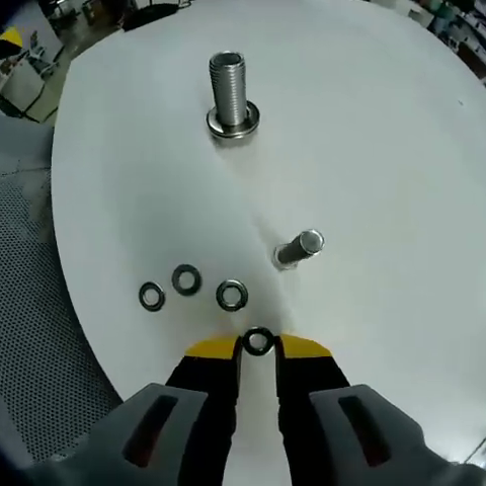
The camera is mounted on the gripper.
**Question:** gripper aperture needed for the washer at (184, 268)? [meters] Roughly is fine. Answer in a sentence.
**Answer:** The physical width of the washer at (184, 268) comes out to 0.02 m.

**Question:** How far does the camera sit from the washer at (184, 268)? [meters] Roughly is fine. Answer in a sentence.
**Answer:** Along the camera's viewing axis, the washer at (184, 268) is 0.13 m out.

